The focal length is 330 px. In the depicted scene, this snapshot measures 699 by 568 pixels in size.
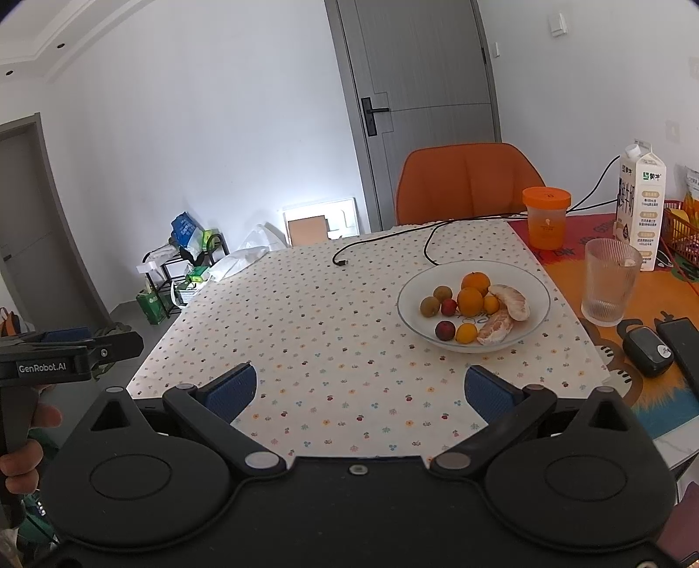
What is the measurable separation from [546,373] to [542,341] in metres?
0.054

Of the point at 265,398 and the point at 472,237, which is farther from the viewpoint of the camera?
the point at 472,237

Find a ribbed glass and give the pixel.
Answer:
(609, 282)

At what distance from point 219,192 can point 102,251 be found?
137.0 centimetres

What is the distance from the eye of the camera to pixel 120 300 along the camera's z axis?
2407mm

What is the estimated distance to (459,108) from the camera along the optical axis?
64.04 inches

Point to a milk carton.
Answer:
(640, 209)

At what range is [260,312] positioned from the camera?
55.4cm

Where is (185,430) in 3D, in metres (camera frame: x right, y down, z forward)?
(-0.044, 0.036, 0.068)

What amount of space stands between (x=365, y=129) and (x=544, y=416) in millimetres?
1899

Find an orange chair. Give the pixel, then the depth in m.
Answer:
(468,181), 0.921 m

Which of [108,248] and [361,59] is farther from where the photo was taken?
[108,248]

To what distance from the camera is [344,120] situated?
5.612 feet

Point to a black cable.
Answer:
(425,250)

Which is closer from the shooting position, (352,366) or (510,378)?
(510,378)

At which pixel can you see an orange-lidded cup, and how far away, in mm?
(546, 218), 529 mm

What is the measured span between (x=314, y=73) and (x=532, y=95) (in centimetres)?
118.6

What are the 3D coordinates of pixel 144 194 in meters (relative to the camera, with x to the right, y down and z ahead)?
(-1.566, -0.686, 1.935)

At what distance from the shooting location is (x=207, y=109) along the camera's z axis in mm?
1663

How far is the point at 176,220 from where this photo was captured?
6.040ft

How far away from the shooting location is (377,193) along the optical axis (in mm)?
1906

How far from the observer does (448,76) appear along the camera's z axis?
153.5cm

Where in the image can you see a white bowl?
[410, 288]
